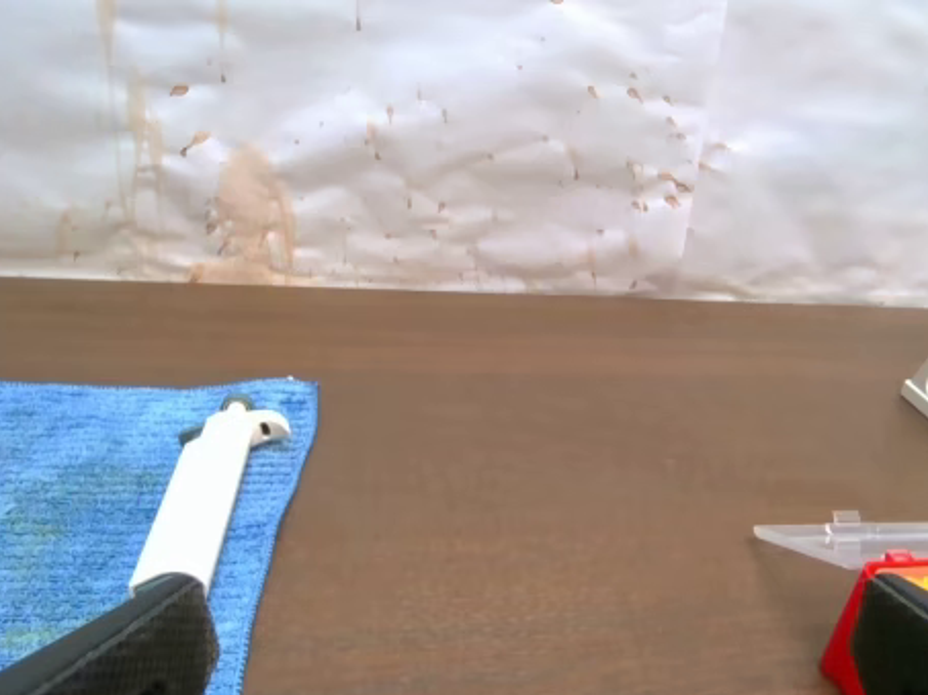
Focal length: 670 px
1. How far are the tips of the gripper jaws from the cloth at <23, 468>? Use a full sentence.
From the fingertips, the distance to the cloth at <23, 468> comes to 14.6 in.
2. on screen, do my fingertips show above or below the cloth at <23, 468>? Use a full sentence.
The fingertips appear below the cloth at <23, 468> in the image.
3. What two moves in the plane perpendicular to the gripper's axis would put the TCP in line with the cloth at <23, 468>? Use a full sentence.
In the tool frame, pointing the fingers straight at the cloth at <23, 468> calls for a shift of 11.0 in to the left and 5.1 in down.
